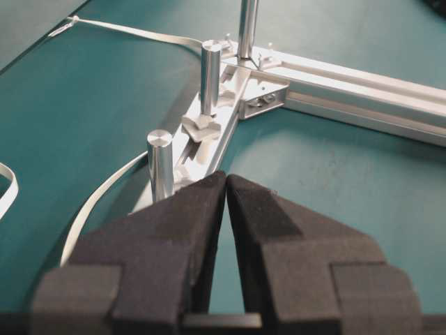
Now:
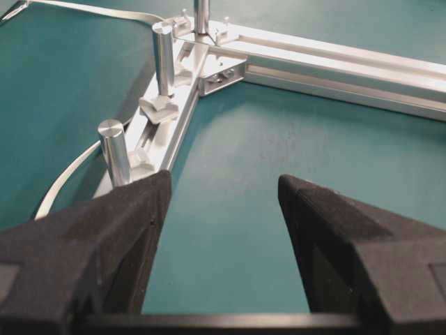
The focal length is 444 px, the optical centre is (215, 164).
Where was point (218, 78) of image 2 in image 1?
[258, 102]
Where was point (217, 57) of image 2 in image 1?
[259, 82]
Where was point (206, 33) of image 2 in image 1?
[249, 57]
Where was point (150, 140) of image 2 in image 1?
[191, 158]
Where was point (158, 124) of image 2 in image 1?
[200, 142]
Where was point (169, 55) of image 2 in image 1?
[216, 73]
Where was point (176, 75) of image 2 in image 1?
[220, 95]
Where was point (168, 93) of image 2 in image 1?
[211, 112]
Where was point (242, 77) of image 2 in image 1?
[282, 103]
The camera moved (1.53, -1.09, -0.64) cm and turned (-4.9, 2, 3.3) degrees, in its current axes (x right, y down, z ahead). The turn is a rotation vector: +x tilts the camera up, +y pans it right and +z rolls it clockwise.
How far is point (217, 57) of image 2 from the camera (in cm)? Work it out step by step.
Same point in image 1: (259, 82)
Lens distortion: small
Corrected for the turn = (259, 82) rotated by (4.9, -2, -3.3) degrees = (238, 40)
Shift in x = 238 - 217 = 21 px
Pixels from centre = 238 - 215 = 23 px
Depth = (focal length × move right - pixels from centre × move ahead) / shift = (444 × 1.53 - 23 × (-0.64)) / 21 = (679.32 - (-14.72)) / 21 = 694.04 / 21 = 33.0 cm
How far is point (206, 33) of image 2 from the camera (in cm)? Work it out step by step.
Same point in image 1: (249, 57)
Lens distortion: small
Corrected for the turn = (249, 57) rotated by (4.9, -2, -3.3) degrees = (227, 15)
Shift in x = 227 - 206 = 21 px
Pixels from centre = 227 - 215 = 12 px
Depth = (focal length × move right - pixels from centre × move ahead) / shift = (444 × 1.53 - 12 × (-0.64)) / 21 = (679.32 - (-7.68)) / 21 = 687 / 21 = 32.7 cm
